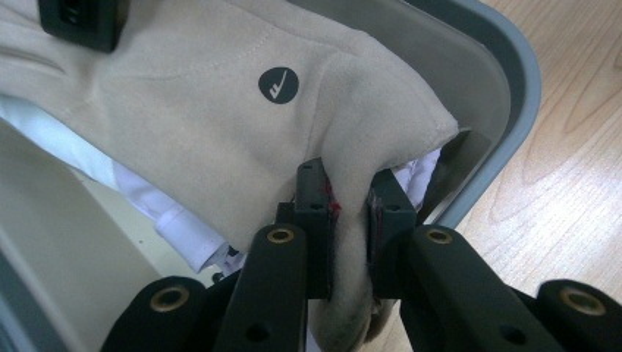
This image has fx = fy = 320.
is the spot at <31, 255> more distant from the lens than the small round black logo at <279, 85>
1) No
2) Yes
2) Yes
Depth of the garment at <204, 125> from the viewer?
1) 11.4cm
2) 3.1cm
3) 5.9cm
1) 11.4cm
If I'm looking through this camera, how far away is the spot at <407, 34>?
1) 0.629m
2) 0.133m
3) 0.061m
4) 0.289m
2) 0.133m
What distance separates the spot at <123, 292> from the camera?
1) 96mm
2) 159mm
2) 159mm
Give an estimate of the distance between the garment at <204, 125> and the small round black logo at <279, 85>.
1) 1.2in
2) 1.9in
1) 1.2in
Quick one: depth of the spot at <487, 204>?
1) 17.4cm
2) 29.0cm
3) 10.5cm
1) 17.4cm
